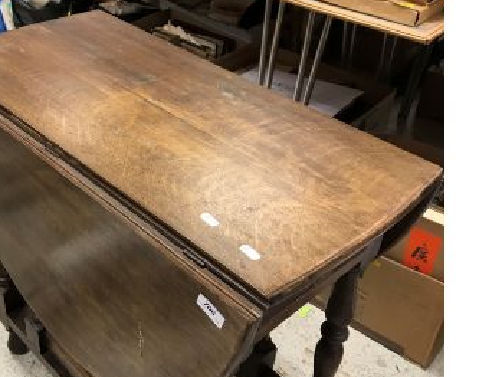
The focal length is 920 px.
### Distance of the turned wooden leg seen at (330, 357) from the lens, in m?
roughly 2.46 m

### The metal table leg seen at (317, 59) is how far from the camera, in m?
roughly 2.94 m

